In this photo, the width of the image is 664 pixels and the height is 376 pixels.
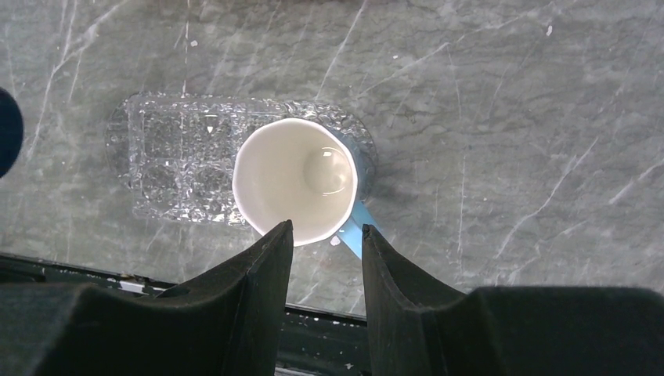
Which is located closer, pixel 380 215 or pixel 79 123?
pixel 380 215

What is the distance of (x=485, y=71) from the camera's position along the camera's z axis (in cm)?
29.7

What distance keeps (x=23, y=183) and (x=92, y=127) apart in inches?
4.68

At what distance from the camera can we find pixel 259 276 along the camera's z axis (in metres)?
0.088

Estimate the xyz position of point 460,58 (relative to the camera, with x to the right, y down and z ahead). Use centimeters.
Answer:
(10.8, -11.3, 29.9)

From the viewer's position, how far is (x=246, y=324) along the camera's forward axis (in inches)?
2.98

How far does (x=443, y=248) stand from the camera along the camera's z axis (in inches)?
12.54

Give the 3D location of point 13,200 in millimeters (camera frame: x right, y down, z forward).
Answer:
(-388, 16, 402)

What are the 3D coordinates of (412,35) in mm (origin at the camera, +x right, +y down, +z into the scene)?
(67, -136, 304)

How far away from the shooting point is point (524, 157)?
29.8 cm

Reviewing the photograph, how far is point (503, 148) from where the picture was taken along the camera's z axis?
0.986 ft

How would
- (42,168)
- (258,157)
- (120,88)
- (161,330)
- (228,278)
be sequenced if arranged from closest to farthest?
(161,330), (228,278), (258,157), (120,88), (42,168)

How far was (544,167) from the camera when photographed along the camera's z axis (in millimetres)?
296

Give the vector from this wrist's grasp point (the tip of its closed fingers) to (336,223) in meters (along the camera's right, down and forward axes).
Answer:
(0.005, 0.005, 0.069)

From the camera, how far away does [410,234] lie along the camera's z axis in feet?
1.058

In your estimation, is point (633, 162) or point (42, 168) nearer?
point (633, 162)

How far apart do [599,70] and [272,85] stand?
287mm

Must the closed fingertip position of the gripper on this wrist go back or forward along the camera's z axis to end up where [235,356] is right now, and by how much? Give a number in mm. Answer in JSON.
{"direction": "back", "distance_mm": 80}

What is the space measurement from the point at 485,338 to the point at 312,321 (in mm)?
343

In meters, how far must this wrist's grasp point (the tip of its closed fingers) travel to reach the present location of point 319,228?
0.083

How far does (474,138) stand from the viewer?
11.97 inches

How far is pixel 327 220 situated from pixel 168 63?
24.9cm

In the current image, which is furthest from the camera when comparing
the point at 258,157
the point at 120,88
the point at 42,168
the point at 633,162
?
the point at 42,168

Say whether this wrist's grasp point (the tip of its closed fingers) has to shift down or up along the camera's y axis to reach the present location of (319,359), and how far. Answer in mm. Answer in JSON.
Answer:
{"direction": "down", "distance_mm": 160}

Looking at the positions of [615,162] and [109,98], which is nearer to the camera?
[615,162]

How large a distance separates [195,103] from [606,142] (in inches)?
15.06

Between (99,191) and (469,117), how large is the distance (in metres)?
0.400
